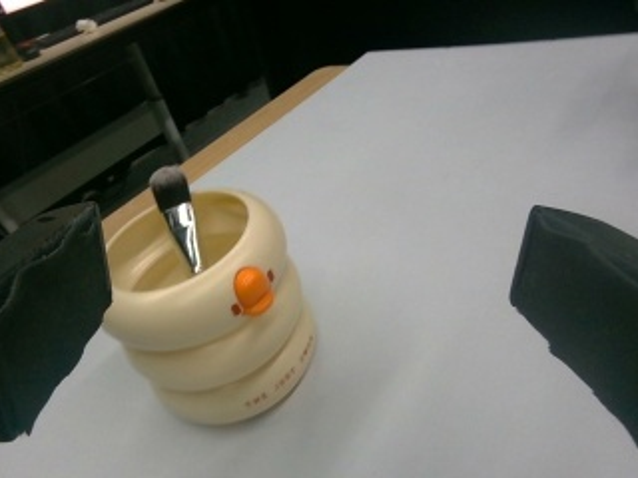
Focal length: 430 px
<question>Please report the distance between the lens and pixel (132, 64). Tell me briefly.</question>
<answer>Close to 1.715 metres.</answer>
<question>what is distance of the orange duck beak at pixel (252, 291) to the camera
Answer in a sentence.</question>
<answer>It's 0.184 metres away.</answer>
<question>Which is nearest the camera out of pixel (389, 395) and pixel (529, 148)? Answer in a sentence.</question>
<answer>Pixel (389, 395) is the nearer one.</answer>
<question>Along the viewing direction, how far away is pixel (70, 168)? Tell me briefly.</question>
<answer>Around 1.656 metres.</answer>
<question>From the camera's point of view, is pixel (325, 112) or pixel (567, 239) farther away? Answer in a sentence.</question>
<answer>I'd go with pixel (325, 112).</answer>
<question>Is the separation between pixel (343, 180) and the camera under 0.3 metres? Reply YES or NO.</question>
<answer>NO</answer>
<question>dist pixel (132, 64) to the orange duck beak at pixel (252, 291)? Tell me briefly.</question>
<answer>Somewhere around 1.855 metres.</answer>
